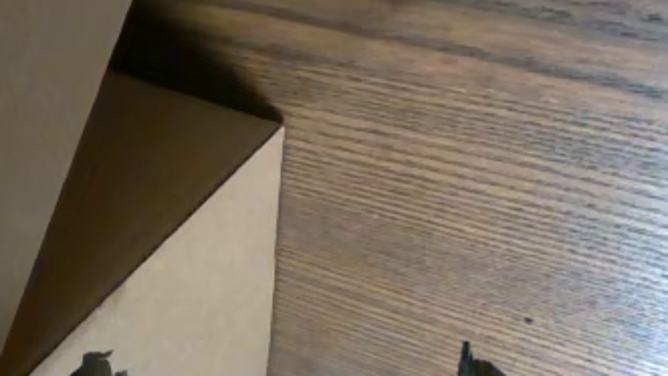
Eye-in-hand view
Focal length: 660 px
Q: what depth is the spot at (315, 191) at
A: 16.6 cm
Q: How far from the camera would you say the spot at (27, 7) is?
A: 7.8 cm
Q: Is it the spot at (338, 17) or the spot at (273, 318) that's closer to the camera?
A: the spot at (338, 17)
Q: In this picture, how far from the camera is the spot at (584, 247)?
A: 14.4 cm
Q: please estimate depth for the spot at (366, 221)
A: 16.5 cm
